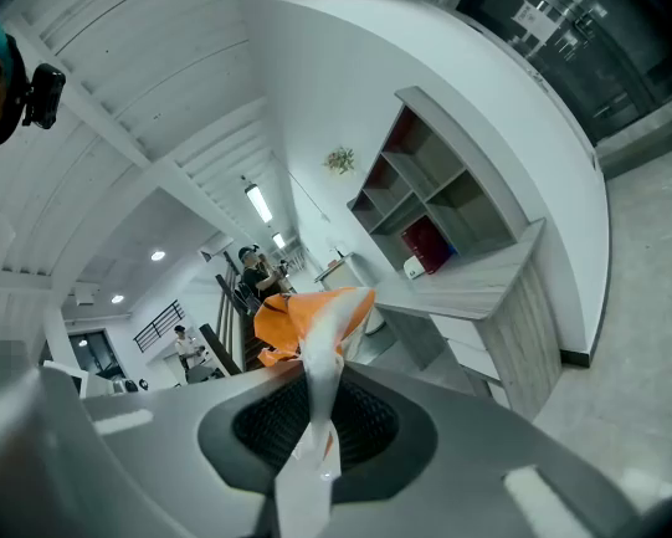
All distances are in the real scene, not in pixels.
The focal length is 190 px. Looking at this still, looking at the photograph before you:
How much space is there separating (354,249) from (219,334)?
306.7 centimetres

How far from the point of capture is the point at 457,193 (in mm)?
678

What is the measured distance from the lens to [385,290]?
1.10 metres

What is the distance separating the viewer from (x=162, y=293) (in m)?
3.75

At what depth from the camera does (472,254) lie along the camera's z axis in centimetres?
65.7

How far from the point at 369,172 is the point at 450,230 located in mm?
480

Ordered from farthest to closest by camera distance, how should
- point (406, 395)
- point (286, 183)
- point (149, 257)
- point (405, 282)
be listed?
1. point (149, 257)
2. point (286, 183)
3. point (405, 282)
4. point (406, 395)

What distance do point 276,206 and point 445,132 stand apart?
12.408ft

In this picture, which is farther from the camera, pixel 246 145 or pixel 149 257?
pixel 149 257

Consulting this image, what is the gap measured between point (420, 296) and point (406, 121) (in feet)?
2.19

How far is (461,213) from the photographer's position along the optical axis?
2.362ft

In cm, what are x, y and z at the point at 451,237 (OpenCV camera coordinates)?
(48.0, -13.0, 71.3)

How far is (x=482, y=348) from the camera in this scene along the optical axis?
0.45 meters

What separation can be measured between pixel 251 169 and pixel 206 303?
9.650 ft

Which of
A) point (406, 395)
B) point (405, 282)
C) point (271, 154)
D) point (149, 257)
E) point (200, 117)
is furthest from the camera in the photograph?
point (149, 257)

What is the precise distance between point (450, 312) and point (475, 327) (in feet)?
0.30

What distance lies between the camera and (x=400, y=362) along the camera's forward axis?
52.08 inches

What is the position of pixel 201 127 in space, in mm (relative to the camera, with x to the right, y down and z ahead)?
(-1256, -1369, 1284)

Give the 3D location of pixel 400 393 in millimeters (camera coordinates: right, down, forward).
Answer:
(28, 53, 70)

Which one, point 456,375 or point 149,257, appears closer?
point 456,375

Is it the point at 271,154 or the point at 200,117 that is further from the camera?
the point at 271,154

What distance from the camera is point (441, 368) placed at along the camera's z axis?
1.15 metres

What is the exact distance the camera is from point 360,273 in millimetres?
2563
